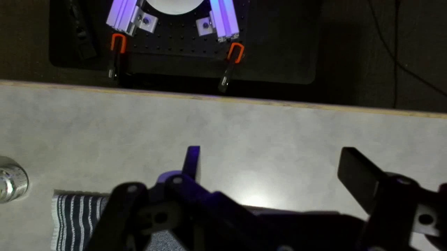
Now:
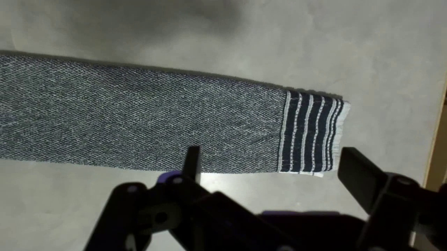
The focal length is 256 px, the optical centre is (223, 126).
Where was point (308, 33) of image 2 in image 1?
[327, 178]
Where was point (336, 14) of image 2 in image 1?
hidden
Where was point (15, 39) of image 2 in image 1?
hidden
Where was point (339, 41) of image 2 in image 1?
hidden
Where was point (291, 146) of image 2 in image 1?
out of view
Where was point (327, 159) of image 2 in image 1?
out of view
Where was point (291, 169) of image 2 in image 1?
out of view
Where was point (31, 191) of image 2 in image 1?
out of view
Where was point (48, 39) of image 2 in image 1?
hidden
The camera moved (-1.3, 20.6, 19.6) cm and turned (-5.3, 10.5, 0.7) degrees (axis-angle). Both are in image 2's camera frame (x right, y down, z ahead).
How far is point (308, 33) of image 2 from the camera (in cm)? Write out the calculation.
Same point in image 1: (327, 178)
Lens distortion: small
Corrected for the turn = (327, 178) rotated by (5.3, -10.5, -0.7) degrees = (275, 151)
Disparity in y = 151 - 33 = 118 px
Pixels from centre = 151 - 126 = 25 px
Depth = (focal length * move down - pixels from centre * move ahead) / disparity = (256 * 20.6 - 25 * 19.6) / 118 = (5273.6 - 490) / 118 = 4783.6 / 118 = 40.5 cm
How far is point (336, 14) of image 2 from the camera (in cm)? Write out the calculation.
Same point in image 1: hidden, so can't triangulate
Estimated depth ~ 40.9 cm
